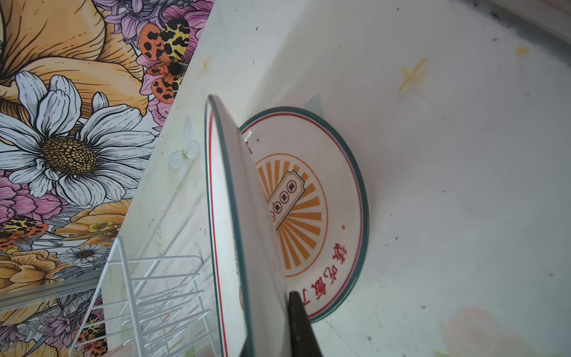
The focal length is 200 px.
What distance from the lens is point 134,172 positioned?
52.4 cm

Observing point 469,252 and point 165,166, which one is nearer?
point 469,252

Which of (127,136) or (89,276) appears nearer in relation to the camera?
(127,136)

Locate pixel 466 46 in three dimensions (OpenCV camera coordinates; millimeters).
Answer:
(121, -87, 130)

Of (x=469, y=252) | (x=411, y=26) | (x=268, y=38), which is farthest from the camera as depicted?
(x=268, y=38)

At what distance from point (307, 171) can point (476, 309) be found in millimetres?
146

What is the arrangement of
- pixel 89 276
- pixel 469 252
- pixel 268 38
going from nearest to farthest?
pixel 469 252 < pixel 268 38 < pixel 89 276

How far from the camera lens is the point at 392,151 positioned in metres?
0.155

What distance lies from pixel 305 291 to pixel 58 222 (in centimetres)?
69.4

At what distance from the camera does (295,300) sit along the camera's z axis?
8.4 cm

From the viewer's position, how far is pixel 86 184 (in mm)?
478

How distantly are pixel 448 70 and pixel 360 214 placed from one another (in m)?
0.109

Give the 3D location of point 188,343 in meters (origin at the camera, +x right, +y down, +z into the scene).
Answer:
(-0.158, 0.249, 0.345)

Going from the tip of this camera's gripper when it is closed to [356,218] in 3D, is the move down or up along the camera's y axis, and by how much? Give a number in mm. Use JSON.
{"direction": "up", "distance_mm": 29}

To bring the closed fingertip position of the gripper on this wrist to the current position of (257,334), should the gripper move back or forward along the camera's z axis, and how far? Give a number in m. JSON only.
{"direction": "back", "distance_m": 0.030}

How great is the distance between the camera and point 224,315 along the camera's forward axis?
0.623ft

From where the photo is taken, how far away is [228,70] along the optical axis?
290 millimetres

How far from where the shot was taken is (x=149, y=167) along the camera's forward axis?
47.3 cm

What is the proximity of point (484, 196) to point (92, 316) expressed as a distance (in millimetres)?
1135

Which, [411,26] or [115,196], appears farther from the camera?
[115,196]

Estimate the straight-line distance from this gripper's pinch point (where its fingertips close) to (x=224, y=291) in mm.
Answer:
125

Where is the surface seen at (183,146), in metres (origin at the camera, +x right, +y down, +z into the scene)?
(-0.179, -0.074, 0.371)

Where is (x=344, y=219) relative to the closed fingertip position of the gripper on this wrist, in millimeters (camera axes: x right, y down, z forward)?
(55, -26, 72)

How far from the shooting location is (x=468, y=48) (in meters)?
0.130

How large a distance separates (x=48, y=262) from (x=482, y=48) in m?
1.032

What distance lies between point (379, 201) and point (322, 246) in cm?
6.2

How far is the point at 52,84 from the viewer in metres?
0.318
